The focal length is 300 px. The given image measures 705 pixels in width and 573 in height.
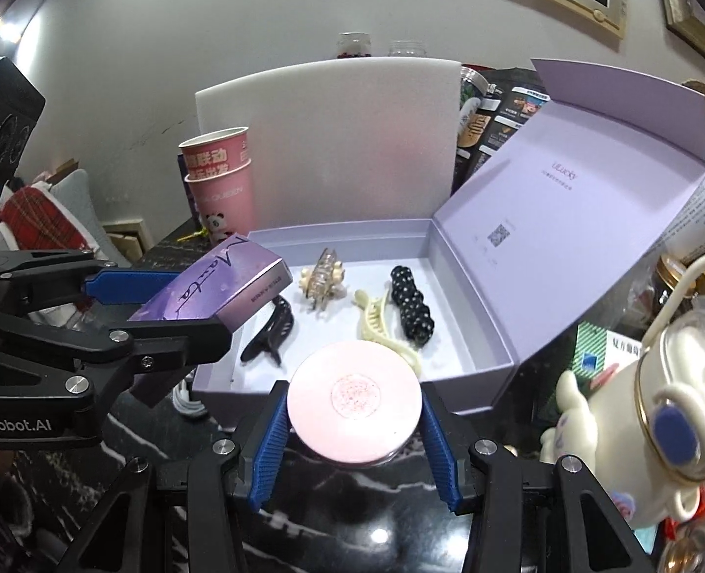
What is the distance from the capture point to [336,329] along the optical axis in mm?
291

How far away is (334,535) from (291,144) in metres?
0.39

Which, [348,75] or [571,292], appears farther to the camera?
[348,75]

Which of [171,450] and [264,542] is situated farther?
[171,450]

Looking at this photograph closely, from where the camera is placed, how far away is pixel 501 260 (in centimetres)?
23.1

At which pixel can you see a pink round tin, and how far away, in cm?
(354, 409), 10.0 cm

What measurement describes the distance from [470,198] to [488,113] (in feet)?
0.53

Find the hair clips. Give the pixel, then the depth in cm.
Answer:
[322,279], 29.9 cm

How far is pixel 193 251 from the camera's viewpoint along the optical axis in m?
0.44

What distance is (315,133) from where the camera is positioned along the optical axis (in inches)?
12.55

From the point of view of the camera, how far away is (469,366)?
0.25 m

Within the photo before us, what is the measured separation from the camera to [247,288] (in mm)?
121

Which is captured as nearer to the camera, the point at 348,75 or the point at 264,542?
the point at 264,542

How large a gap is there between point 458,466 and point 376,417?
38 mm

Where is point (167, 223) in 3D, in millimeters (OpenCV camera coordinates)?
(-587, -209, 823)

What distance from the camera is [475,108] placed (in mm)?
341

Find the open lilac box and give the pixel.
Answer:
(479,365)

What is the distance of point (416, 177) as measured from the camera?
0.33m

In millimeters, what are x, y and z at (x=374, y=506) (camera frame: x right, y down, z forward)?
(14, 145, 162)

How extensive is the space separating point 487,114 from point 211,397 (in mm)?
451
